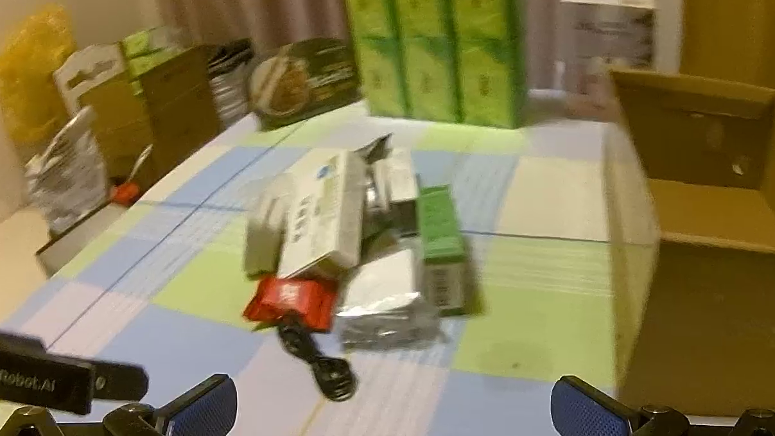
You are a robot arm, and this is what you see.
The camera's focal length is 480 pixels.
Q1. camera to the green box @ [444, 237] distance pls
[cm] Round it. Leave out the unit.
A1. 34

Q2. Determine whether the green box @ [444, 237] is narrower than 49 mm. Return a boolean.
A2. true

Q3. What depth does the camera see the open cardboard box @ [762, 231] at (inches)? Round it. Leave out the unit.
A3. 15

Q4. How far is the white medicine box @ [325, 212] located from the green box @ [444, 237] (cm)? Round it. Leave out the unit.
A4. 10

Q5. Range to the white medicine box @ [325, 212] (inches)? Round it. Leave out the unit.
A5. 15

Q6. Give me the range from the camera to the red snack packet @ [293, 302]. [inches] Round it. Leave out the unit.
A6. 14

